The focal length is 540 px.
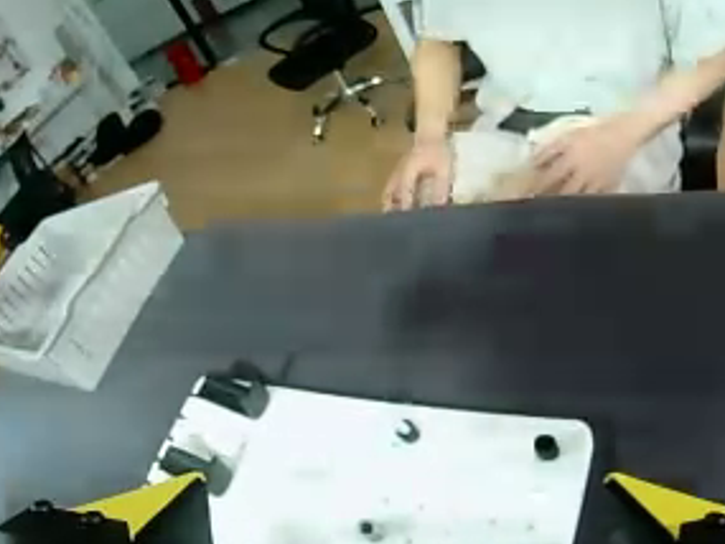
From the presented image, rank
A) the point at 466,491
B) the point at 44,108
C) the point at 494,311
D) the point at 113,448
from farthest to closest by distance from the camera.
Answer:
1. the point at 44,108
2. the point at 113,448
3. the point at 494,311
4. the point at 466,491

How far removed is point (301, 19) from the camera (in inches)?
92.16

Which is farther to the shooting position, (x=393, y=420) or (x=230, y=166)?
(x=230, y=166)

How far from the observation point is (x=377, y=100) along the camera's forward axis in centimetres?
249.9

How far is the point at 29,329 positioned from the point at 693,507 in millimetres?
843

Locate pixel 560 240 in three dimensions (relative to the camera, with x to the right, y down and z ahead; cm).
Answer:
(13.6, -2.3, 35.4)

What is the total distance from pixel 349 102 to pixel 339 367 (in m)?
2.43

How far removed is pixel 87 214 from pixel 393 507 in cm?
61.0

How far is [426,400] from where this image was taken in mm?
315

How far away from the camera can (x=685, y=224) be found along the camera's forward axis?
310 mm

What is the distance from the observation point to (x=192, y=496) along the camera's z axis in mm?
102

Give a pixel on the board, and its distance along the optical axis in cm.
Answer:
(301,466), 31.5 cm

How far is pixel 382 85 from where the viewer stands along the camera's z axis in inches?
102.82

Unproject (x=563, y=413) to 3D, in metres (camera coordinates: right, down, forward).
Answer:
(0.106, 0.075, 0.266)

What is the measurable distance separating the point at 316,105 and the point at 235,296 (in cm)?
245.8

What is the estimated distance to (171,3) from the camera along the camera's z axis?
4.09 meters

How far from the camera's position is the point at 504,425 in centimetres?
27.1

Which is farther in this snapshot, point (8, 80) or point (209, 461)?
point (8, 80)
